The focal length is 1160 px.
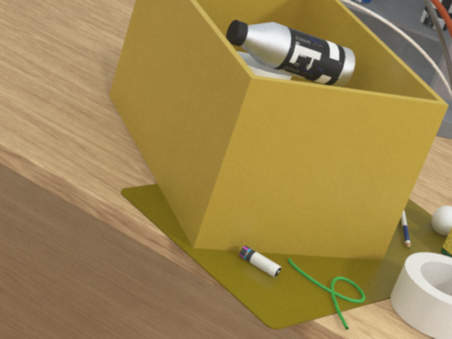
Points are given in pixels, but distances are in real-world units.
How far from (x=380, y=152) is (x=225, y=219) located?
198 mm

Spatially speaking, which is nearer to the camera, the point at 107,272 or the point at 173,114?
the point at 173,114

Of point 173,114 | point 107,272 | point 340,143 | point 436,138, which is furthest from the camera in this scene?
point 107,272

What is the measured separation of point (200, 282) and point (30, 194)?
1.557 feet

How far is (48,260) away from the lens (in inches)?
100.96

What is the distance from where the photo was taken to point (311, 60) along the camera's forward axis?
143.3 cm

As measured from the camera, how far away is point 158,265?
2.685 meters

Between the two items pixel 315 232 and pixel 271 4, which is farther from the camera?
pixel 271 4

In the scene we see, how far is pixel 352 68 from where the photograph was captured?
146.3 cm

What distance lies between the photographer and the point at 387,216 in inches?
55.33

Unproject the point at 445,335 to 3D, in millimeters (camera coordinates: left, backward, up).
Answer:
(-249, -1311, -189)

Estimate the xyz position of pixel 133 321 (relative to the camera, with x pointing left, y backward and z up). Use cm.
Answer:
(19.8, -245.8, -32.4)

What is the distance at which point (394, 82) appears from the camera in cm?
143.7

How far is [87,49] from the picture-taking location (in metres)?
1.757

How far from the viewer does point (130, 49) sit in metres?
1.567

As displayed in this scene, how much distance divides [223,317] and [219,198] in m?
1.308

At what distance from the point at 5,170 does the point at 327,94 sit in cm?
171.5
